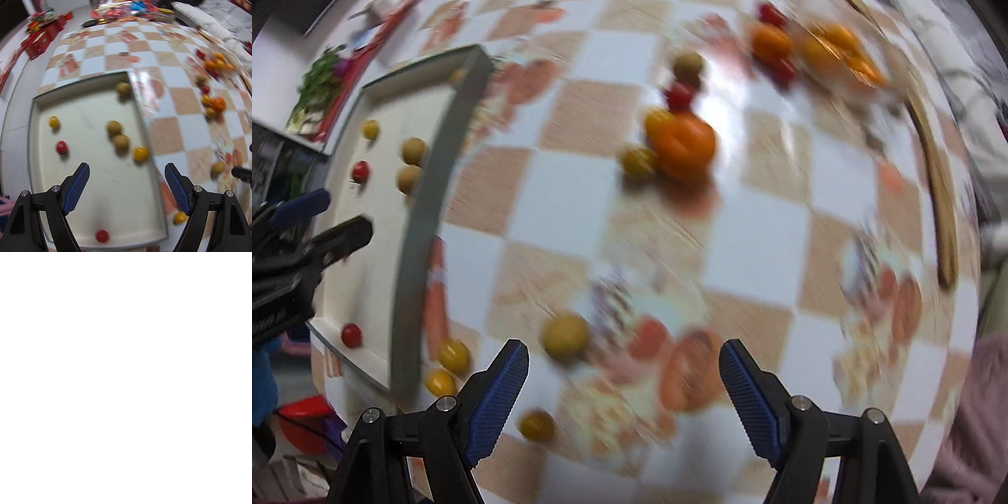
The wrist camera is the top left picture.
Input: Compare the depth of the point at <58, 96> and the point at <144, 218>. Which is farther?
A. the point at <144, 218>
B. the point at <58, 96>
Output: B
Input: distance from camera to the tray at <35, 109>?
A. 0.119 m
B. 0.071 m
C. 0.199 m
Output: C
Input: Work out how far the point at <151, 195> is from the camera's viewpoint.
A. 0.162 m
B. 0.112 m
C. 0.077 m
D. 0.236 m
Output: A
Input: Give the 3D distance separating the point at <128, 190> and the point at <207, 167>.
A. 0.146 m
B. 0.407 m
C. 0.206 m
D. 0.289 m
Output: A
